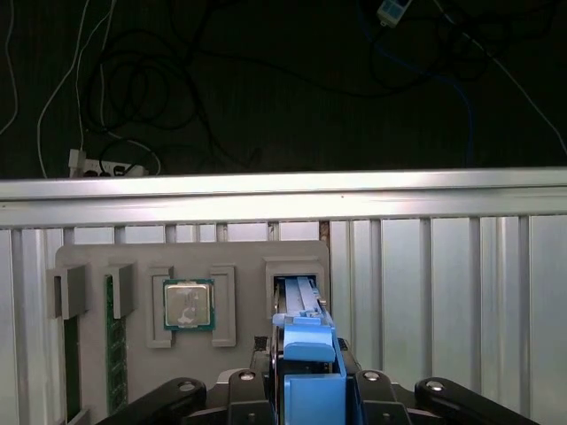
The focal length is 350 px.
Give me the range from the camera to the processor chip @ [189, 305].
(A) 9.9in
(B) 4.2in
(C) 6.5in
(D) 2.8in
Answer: (A)
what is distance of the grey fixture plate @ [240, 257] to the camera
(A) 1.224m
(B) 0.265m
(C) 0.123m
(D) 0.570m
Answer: (B)
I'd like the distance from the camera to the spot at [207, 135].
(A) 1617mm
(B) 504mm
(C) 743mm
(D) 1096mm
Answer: (D)
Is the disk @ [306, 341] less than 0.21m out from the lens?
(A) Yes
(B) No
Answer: (A)
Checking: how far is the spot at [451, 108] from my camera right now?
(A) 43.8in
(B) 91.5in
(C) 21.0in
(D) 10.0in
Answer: (A)
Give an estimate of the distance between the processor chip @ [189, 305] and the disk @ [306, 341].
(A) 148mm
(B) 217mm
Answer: (A)
